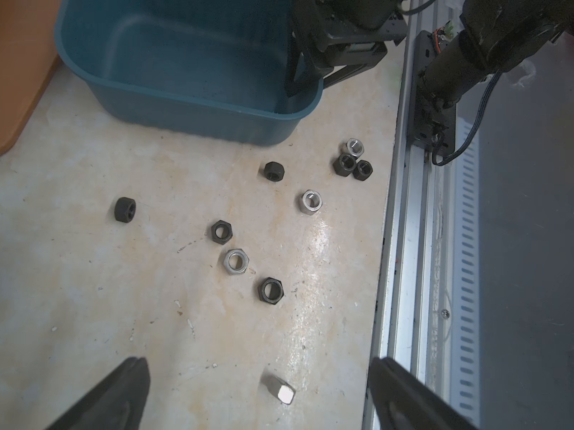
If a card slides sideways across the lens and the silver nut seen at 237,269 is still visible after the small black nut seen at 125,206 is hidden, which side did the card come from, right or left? left
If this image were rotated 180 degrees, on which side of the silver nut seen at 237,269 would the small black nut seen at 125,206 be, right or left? right
